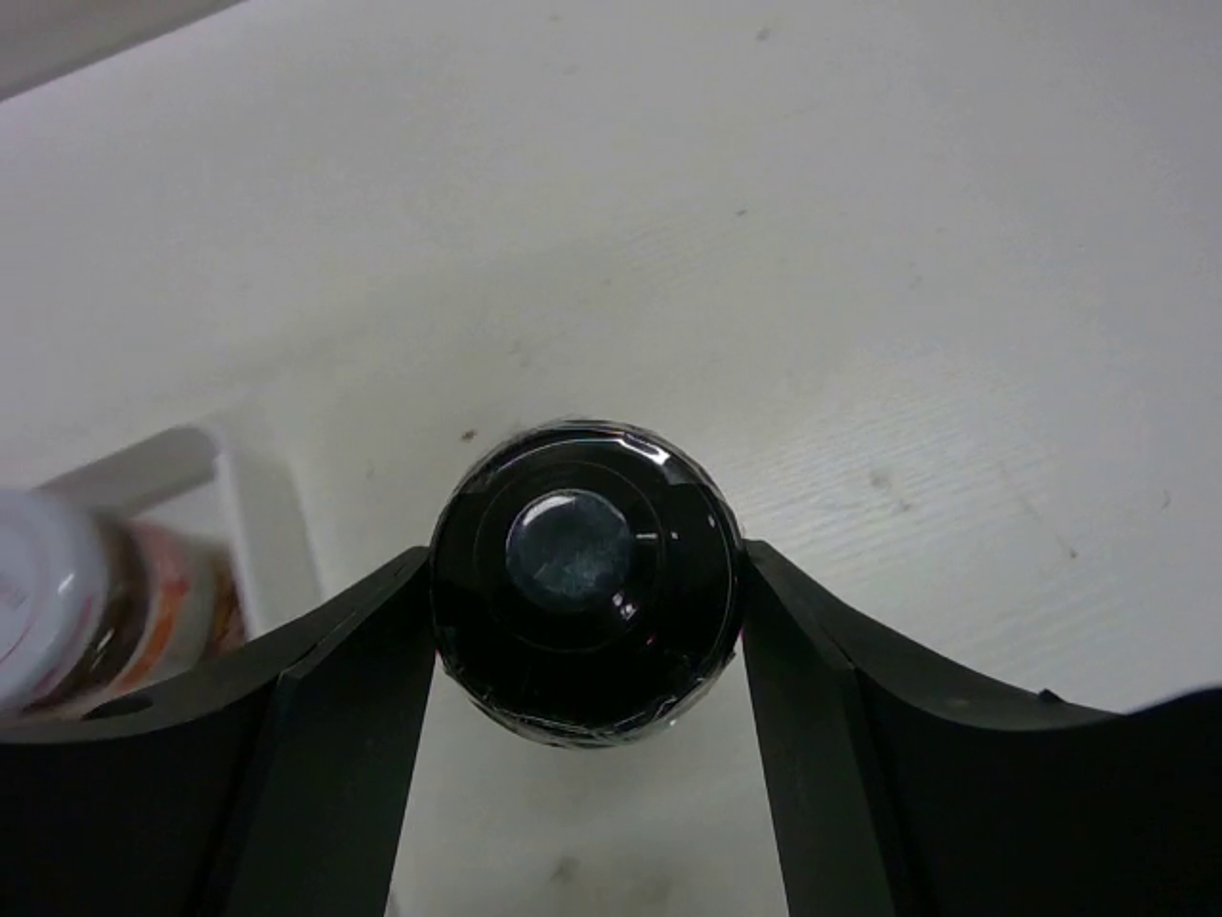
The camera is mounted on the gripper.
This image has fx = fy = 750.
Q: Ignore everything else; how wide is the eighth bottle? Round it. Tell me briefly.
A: The eighth bottle is roughly 5 cm across.
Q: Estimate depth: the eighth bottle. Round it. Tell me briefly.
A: The eighth bottle has a depth from the camera of 12 cm.
